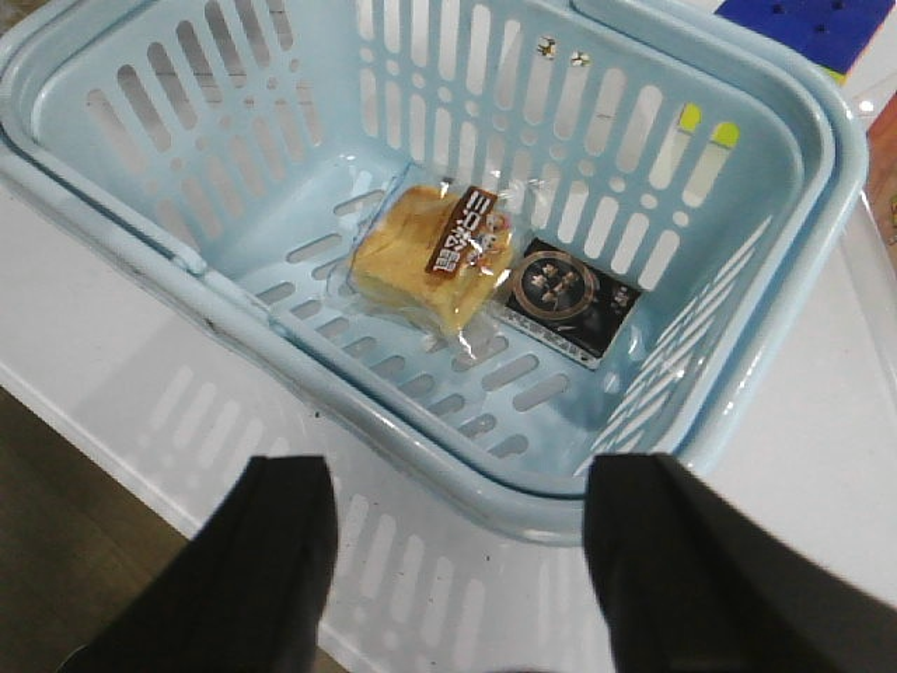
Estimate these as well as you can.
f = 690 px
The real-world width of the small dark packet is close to 6.9 cm.
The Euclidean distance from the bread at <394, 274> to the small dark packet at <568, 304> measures 10.5 cm.
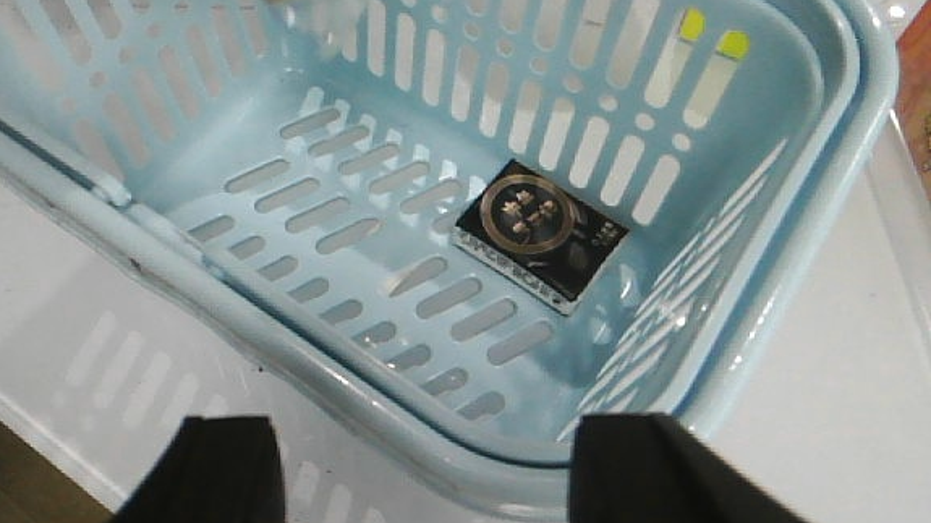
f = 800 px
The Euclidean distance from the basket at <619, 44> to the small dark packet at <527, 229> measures 10.5 cm.
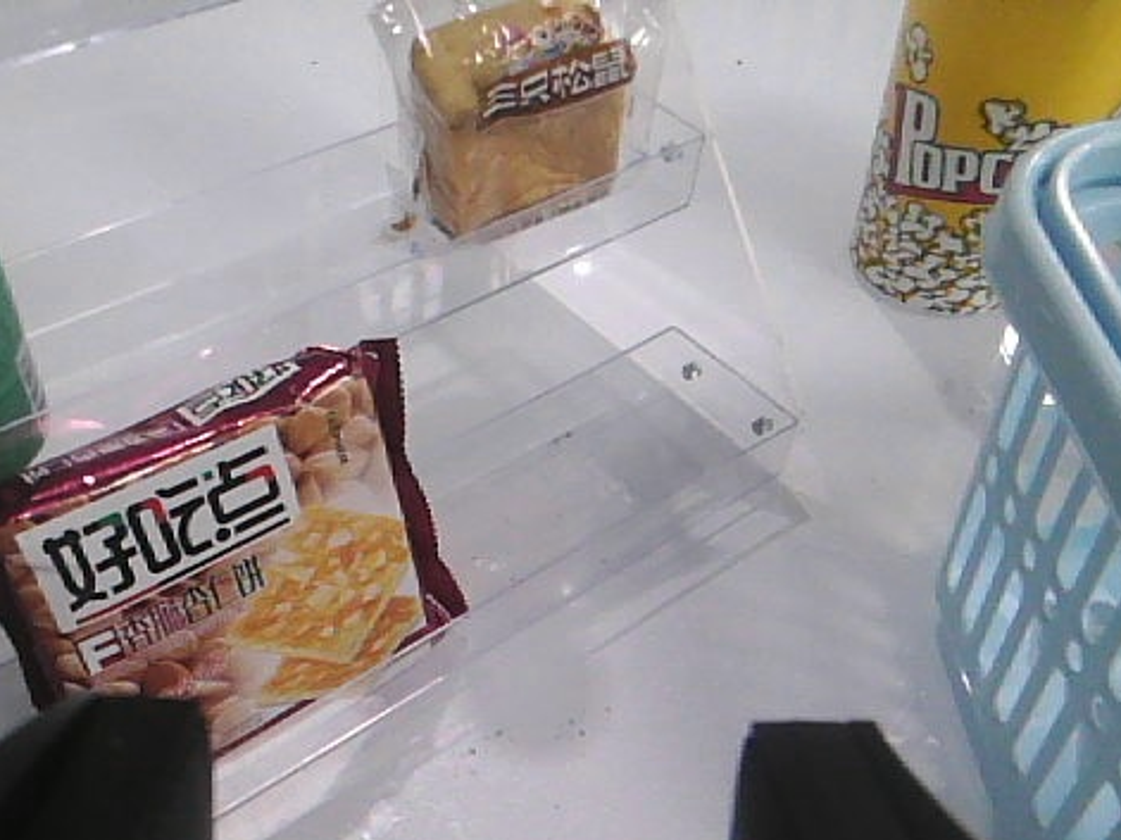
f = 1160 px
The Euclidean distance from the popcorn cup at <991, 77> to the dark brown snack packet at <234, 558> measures 37.5 cm.
